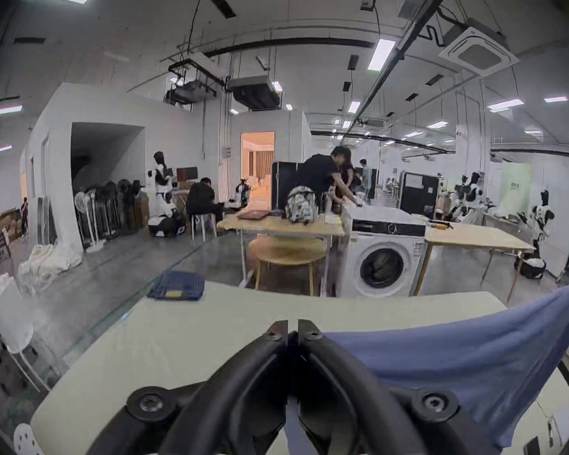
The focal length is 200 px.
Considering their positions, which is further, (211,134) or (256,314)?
(211,134)

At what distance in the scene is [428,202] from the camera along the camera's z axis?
285.6cm

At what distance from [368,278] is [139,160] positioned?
5.049 metres

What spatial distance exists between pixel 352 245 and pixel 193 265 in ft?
6.439

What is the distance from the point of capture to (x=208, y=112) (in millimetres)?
5098

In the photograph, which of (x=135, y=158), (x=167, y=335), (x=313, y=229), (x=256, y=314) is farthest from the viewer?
(x=135, y=158)

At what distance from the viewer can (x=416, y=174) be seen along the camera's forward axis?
2.857 meters

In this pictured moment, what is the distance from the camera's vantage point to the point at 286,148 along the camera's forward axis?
5.848m

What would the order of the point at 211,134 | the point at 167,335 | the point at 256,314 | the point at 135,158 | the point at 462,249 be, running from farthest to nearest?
the point at 211,134, the point at 135,158, the point at 462,249, the point at 256,314, the point at 167,335

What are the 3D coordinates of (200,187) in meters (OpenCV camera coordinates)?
(-1.356, -0.654, 2.982)

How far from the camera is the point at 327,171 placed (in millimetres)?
2046

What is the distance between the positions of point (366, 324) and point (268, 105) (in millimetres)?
6134

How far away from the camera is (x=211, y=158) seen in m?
5.484

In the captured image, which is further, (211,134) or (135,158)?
(211,134)

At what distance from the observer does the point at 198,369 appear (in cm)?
47.4

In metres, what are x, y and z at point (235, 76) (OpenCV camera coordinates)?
(-1.542, -4.666, 4.874)

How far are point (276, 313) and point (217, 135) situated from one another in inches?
228.03

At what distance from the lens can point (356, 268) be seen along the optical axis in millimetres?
1368

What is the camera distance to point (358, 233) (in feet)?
4.221

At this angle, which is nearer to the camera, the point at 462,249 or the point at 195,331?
the point at 195,331

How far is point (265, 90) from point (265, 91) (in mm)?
28

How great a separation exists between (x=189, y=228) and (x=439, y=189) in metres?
4.629

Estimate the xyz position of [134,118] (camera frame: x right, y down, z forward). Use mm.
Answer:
(-3300, -2443, 3130)
